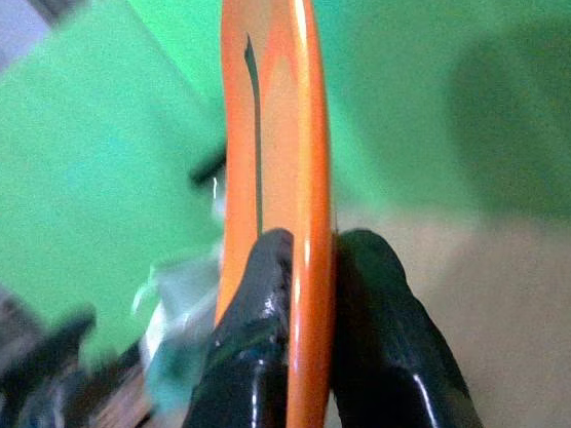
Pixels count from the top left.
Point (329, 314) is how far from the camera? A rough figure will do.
6 centimeters
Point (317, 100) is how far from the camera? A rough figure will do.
7 centimeters
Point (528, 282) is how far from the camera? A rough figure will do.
28 centimeters
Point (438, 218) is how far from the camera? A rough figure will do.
38 centimeters
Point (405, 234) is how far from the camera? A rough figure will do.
42 centimeters
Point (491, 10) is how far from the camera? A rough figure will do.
20 centimeters
